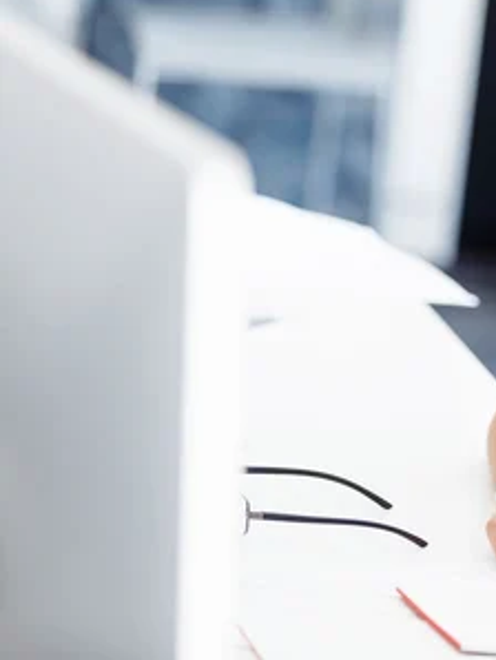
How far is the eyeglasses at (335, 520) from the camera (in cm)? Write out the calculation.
Edges: (244, 524), (428, 541)
Physical span ≈ 12.8 cm
Span in pixels = √((428 − 244)² + (541 − 524)²) = 185 px
Focal length ≈ 3530 px
Distance = focal length × physical span / span in pixels = 3530 × 12.8 / 185 = 244.2 cm
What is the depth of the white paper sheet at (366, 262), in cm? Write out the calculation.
Edges: (249, 313), (478, 299)
Physical span ≈ 18.1 cm
Span in pixels = √((478 − 249)² + (313 − 299)²) = 229 px
Distance = focal length × physical span / span in pixels = 3530 × 18.1 / 229 = 279.0 cm
